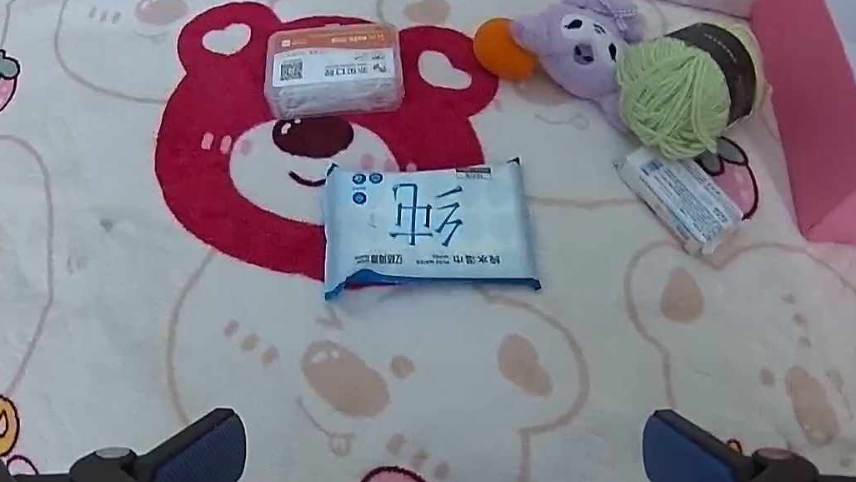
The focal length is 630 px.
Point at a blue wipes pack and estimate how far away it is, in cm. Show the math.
Pixel: (430, 223)
Endpoints: (325, 232), (531, 223)
Size in pixels = √((531 - 325)² + (232 - 223)²) = 206 px
Real size ≈ 12.1 cm
Distance from the camera = focal length · real size / size in pixels = 630 · 12.1 / 206 = 37.0 cm
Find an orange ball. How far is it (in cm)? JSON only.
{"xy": [503, 48], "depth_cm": 40.1}
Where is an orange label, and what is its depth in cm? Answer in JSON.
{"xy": [332, 38], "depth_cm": 39.5}
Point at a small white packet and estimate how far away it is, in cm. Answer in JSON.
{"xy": [683, 198], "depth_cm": 36.7}
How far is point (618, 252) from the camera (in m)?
0.370
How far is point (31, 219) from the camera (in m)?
0.365
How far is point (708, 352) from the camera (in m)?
0.340
